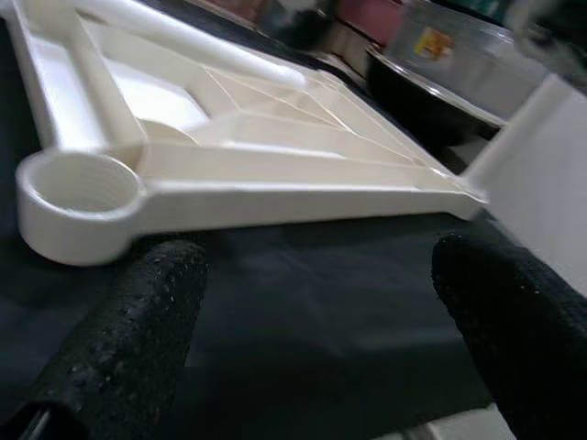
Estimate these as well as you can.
camera depth of point (266, 309): 7 in
camera distance point (393, 38) minus point (107, 326): 32 in
point (95, 280) compared to point (481, 335), nearer: Point (481, 335)
3D dist point (393, 38) to point (266, 309): 35 in
point (444, 52) distance to camera: 31 in
point (42, 258) z distance from camera: 6 in
real distance point (42, 258) to point (444, 52): 34 in
